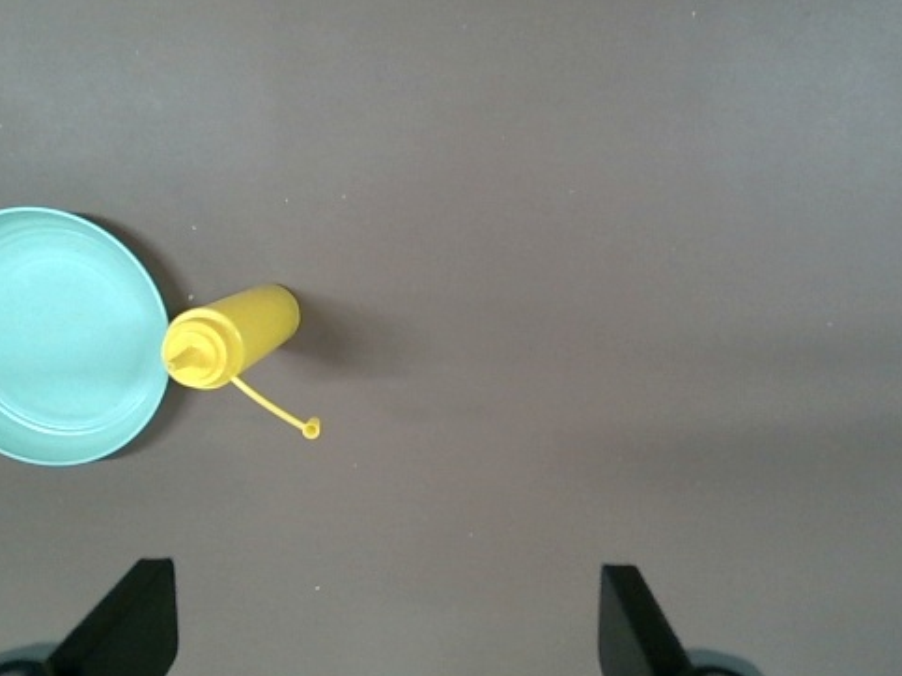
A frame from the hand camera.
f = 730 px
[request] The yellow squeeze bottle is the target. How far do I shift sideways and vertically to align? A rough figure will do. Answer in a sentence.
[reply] To face the yellow squeeze bottle head-on, the hand should translate 111 mm to the left and 19 mm up.
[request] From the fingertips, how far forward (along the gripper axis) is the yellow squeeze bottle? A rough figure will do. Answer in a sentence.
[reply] Looking down the gripper's axis, the fingertips are behind the yellow squeeze bottle by 244 mm.
